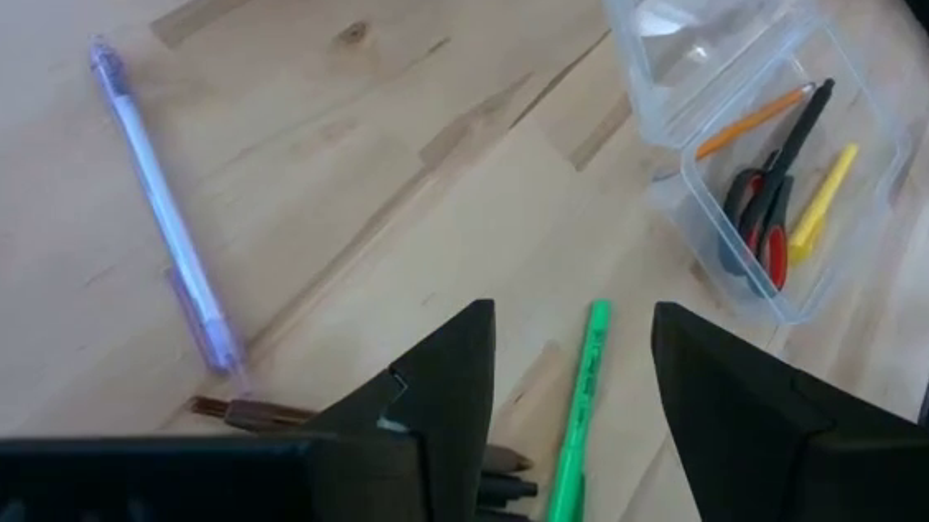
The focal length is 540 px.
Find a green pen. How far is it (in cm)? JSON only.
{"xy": [575, 407], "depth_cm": 26.5}
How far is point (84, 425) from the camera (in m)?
0.18
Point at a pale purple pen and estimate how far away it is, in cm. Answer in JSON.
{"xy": [157, 211], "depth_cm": 20.3}
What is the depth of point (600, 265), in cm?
29.5
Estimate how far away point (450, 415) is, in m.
0.07
